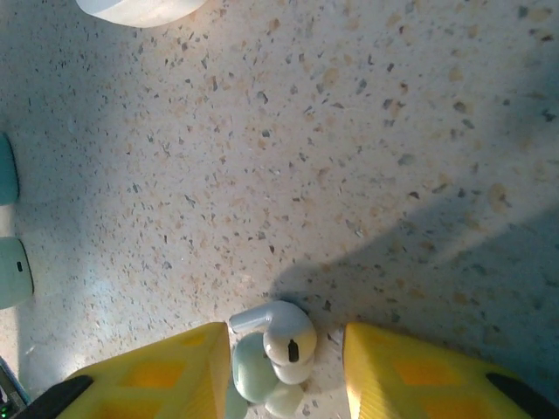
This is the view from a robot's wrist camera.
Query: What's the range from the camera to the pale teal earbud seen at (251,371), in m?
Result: 0.102
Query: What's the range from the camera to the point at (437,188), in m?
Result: 0.074
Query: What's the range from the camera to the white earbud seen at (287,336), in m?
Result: 0.094
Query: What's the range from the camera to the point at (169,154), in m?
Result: 0.134
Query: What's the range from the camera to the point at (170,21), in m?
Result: 0.113
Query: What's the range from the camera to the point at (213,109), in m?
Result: 0.114
